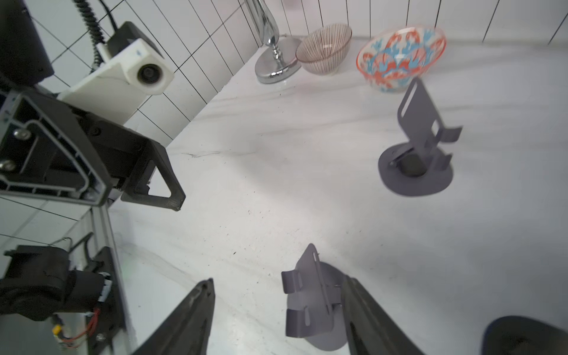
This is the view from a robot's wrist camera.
How far does the half-raised phone stand seen at (415, 168) sit from the gripper fingertips? Measure in centimetres. Leave out the unit. -> 27.1
20 cm forward along the gripper axis — would that still leave it short of the patterned bowl seen at (399, 54)? -> Yes.
how far left right up down to get on the patterned bowl seen at (399, 54)
Measure in centimetres. -> right by 22.3; up by 11.3
